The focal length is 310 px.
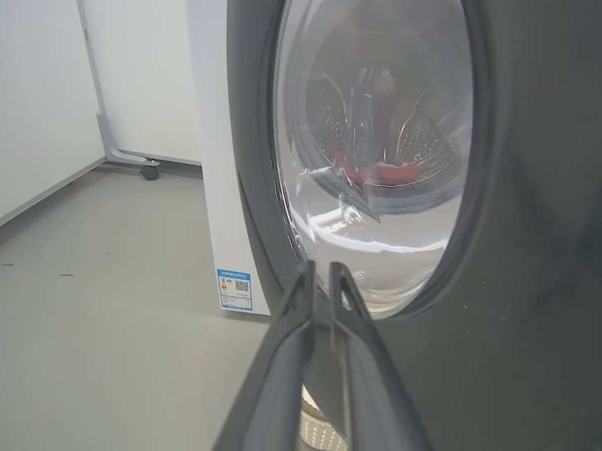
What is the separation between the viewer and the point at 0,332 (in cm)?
60.3

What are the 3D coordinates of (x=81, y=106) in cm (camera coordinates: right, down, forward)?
(-71.5, -38.8, 105.7)

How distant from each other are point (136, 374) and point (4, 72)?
2.642 ft

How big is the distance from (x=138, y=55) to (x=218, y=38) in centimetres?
81.7

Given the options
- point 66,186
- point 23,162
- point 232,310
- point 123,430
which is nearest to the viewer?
point 123,430

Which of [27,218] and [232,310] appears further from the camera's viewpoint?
[27,218]

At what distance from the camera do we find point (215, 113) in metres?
0.44

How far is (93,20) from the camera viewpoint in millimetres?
996

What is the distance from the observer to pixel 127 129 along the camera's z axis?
3.859 feet

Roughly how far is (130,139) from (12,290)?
680 millimetres

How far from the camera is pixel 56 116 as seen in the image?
0.96 metres

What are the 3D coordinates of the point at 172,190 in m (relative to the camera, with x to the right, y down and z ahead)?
(-0.473, -0.127, 1.180)

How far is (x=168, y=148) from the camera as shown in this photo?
1.18 m

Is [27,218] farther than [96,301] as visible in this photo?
Yes

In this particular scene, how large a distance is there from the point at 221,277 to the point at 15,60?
2.595 feet

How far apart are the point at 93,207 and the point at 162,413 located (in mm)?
791

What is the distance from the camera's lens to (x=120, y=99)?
1.12 m

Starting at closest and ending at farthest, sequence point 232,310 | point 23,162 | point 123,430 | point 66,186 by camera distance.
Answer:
1. point 123,430
2. point 232,310
3. point 23,162
4. point 66,186

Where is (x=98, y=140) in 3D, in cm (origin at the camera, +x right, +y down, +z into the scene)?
(-72.7, -30.5, 116.5)

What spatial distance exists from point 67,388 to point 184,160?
2.814ft

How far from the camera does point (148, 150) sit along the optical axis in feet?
3.96

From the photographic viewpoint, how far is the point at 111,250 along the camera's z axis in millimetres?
850

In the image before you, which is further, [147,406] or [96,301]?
[96,301]
